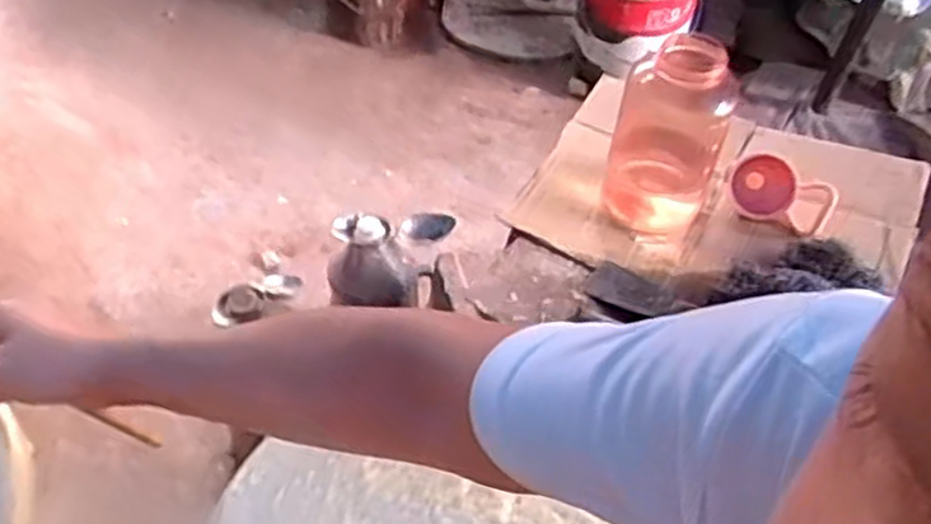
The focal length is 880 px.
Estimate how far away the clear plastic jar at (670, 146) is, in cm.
89.9
